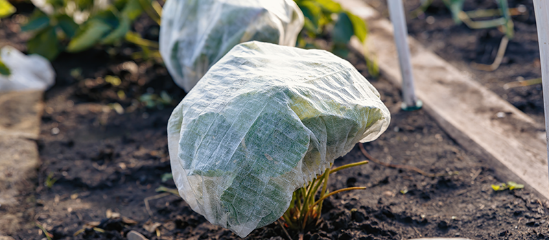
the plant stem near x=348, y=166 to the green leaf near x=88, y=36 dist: 84.8 cm.
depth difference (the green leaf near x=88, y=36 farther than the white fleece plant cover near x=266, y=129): 66.7 cm.
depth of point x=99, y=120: 133.6 cm.
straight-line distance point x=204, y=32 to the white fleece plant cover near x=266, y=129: 45.2 cm.
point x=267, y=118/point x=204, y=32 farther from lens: Point x=204, y=32.
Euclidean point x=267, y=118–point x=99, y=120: 74.9 cm.
